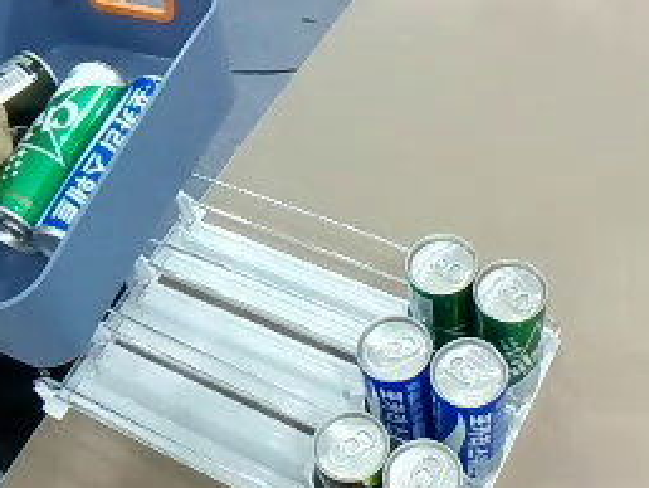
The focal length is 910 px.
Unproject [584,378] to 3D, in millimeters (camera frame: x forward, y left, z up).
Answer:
(719, -215, -108)

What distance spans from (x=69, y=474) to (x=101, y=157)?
30.4 centimetres

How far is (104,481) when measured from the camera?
722mm

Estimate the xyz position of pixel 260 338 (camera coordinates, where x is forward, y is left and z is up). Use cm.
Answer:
(77.7, 5.5, -8.1)

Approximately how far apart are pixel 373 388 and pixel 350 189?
300mm

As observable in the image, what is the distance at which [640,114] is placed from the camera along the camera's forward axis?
876 mm

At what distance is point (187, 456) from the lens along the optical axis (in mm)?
720

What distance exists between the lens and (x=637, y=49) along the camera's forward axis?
3.060 feet

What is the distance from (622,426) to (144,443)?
396 mm

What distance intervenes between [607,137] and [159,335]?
47.1 centimetres

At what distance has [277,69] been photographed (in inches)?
90.82

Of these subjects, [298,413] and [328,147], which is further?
[328,147]

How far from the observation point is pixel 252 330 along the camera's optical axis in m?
0.783

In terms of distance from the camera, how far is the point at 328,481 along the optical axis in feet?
1.932

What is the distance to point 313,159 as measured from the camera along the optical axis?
891mm

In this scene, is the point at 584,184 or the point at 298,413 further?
the point at 584,184

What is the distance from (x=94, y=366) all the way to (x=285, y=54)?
5.496 feet

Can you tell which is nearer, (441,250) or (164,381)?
(441,250)

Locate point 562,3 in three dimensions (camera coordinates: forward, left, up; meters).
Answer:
(0.987, -0.269, 0.278)

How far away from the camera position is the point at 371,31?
99.1 centimetres

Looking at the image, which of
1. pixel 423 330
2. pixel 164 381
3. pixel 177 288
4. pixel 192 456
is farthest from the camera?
pixel 177 288

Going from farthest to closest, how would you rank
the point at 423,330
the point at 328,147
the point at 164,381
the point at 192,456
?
the point at 328,147
the point at 164,381
the point at 192,456
the point at 423,330

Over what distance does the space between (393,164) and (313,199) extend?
8.6 cm
